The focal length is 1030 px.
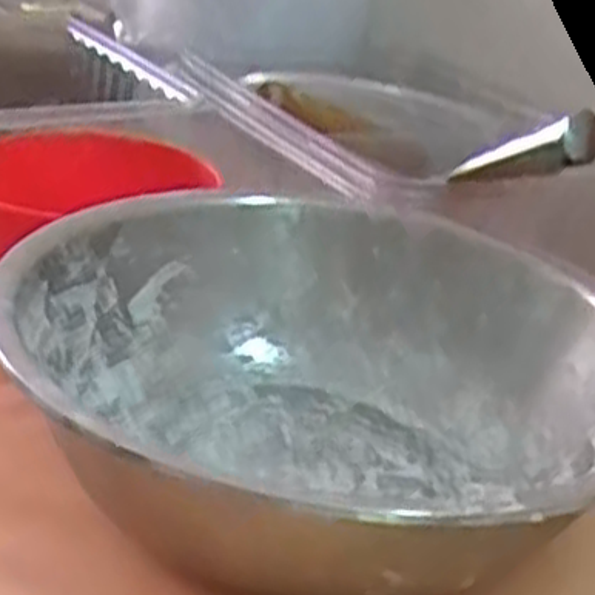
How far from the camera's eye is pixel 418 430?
64.3 cm

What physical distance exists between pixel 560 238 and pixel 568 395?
273 millimetres

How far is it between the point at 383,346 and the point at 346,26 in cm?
56.7

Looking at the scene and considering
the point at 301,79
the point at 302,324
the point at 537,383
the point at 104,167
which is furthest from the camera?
the point at 301,79

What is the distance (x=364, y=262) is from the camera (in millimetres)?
692

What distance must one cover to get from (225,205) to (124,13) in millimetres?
469

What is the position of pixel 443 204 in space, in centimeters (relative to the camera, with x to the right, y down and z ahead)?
(10.0, -6.3, 76.2)

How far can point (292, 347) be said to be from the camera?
2.253 feet

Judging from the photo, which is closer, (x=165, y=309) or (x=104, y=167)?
(x=165, y=309)

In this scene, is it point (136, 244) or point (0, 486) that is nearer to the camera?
point (0, 486)

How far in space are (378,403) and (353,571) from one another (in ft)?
0.826

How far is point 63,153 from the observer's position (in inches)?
29.97

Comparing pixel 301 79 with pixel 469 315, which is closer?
pixel 469 315

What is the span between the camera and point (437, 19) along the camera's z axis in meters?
1.131

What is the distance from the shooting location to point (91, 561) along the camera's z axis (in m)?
0.481

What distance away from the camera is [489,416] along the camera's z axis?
2.103 ft

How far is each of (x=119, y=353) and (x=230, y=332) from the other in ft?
0.265

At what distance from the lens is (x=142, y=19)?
1069 mm

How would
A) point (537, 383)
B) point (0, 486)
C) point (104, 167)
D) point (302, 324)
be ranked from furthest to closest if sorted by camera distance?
point (104, 167) → point (302, 324) → point (537, 383) → point (0, 486)

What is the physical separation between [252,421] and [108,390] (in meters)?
0.089

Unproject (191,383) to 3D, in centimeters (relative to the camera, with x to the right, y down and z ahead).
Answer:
(-6.7, 5.4, 64.9)

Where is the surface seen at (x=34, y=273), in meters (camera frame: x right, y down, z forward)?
(-0.141, -0.013, 0.551)

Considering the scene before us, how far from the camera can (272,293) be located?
2.250ft
